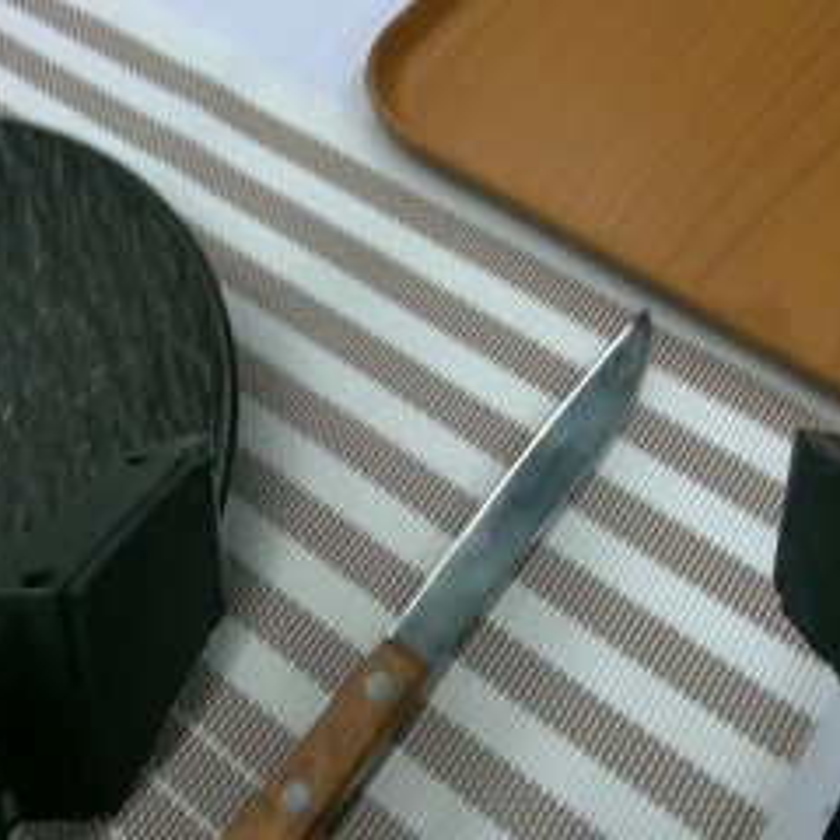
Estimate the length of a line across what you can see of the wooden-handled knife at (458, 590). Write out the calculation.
True span ≈ 1.5 cm
Edges: (436, 573), (486, 612)
Span in pixels = √((486 - 436)² + (612 - 573)²) = 63 px
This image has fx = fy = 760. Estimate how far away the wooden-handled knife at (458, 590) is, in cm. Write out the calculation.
Depth = focal length × true span / span in pixels = 760 × 1.5 / 63 = 18.1 cm
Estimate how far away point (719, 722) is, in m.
0.169
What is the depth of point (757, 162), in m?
0.225
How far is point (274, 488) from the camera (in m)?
0.197
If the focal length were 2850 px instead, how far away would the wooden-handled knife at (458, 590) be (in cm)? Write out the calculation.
Depth = focal length × true span / span in pixels = 2850 × 1.5 / 63 = 67.9 cm
